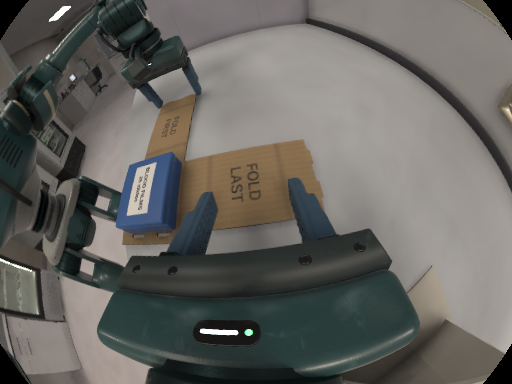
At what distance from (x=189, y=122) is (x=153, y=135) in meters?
0.076

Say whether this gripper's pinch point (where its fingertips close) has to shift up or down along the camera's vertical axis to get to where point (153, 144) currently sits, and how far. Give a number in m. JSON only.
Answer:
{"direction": "up", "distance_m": 0.085}

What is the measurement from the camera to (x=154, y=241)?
192 millimetres

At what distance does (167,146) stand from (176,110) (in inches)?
3.69

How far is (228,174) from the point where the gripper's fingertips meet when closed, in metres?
0.075

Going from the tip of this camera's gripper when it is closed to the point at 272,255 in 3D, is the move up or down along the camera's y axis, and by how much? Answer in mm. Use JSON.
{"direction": "down", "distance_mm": 20}

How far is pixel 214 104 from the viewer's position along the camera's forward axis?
29.6 centimetres

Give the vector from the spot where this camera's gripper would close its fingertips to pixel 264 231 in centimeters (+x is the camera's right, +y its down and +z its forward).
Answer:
(1.3, 3.8, 3.0)

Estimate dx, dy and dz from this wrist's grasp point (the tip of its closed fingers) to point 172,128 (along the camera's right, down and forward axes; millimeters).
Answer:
(-142, -114, 125)

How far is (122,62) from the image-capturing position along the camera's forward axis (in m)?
2.603

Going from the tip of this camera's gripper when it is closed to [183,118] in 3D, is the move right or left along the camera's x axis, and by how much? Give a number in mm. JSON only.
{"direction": "left", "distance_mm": 125}

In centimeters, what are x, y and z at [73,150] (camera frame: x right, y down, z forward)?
(-284.7, -64.7, 169.8)

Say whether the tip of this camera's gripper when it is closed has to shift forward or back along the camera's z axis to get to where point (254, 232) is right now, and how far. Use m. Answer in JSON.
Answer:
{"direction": "forward", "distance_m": 0.031}

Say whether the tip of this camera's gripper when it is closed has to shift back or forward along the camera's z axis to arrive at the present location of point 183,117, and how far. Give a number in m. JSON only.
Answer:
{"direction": "forward", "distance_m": 0.132}

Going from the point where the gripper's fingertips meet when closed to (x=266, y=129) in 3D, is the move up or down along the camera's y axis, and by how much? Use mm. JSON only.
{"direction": "up", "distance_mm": 92}

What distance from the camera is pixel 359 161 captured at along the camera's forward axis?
7.96 inches

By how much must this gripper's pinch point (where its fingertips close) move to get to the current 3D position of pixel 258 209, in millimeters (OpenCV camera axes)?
(7, 16, 39)

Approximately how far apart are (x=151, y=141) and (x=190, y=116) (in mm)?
84

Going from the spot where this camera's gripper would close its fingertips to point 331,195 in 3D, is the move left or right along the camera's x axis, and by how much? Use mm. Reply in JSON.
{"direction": "right", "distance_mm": 89}

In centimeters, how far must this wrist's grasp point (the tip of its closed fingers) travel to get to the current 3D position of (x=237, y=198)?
5.1
